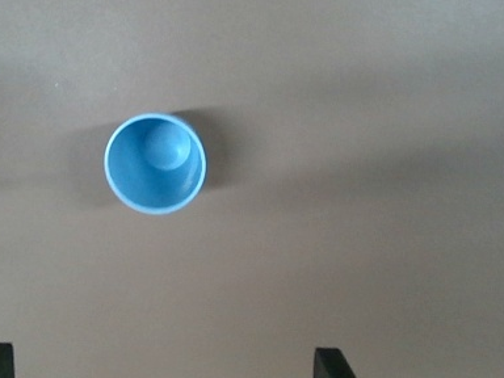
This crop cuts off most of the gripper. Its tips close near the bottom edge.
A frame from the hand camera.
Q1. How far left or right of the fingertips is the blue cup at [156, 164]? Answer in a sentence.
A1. The side-to-side move that centers the gripper on the blue cup at [156, 164] is 3.0 cm left.

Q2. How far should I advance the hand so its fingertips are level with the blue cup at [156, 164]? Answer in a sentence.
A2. The fingertips would draw even with the blue cup at [156, 164] after a forward move of 33.9 cm.

